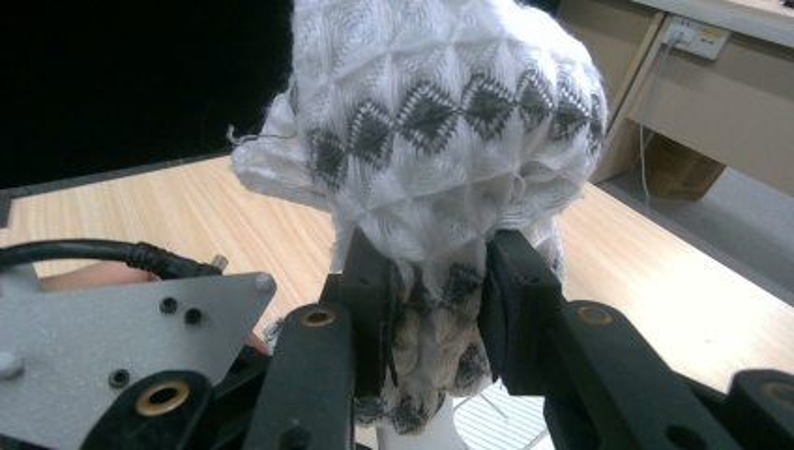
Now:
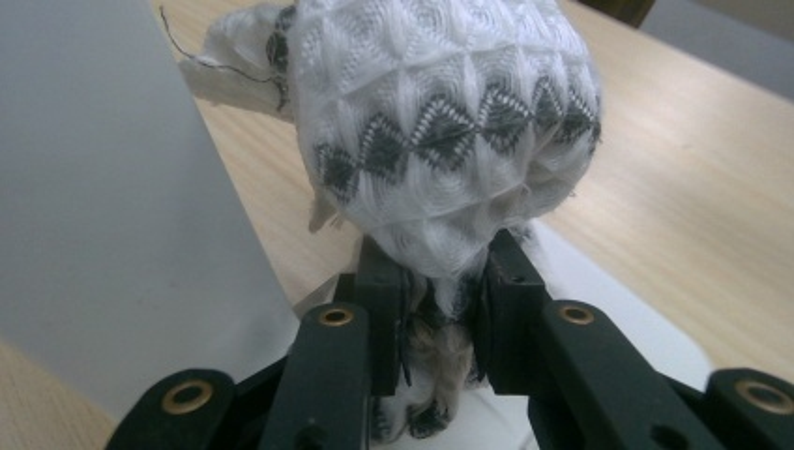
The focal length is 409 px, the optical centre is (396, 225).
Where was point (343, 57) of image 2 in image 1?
moved
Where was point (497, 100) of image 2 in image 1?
moved
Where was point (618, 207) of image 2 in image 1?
hidden
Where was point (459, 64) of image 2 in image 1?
moved
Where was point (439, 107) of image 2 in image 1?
moved
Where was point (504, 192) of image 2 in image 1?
moved
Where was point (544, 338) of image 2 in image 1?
on the gripper
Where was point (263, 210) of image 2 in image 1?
hidden
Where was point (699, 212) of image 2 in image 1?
hidden
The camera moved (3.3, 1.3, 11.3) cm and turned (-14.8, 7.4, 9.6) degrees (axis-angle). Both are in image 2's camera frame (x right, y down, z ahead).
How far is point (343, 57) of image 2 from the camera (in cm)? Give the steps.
Match in image 1: it moved, so can't triangulate
Estimated depth ~ 6.6 cm
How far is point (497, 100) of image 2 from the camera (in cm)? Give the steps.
Match in image 1: it moved, so can't triangulate
Estimated depth ~ 6.4 cm
